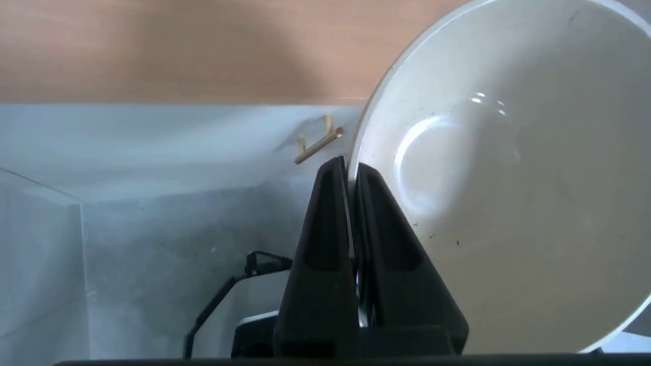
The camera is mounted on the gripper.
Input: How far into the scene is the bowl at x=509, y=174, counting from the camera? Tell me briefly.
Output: Relative to the camera, the bowl at x=509, y=174 sits at a depth of 183 mm.
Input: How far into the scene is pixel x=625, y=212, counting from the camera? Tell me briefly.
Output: Relative to the camera, pixel x=625, y=212 sits at a depth of 159 mm.
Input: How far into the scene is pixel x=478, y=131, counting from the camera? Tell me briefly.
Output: Relative to the camera, pixel x=478, y=131 sits at a depth of 180 mm.
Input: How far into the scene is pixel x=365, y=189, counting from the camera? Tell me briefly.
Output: Relative to the camera, pixel x=365, y=189 sits at a depth of 107 mm.
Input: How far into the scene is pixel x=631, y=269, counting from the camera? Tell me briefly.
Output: Relative to the camera, pixel x=631, y=269 sits at a depth of 152 mm.
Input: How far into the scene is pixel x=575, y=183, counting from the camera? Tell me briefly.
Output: Relative to the camera, pixel x=575, y=183 sits at a depth of 171 mm.
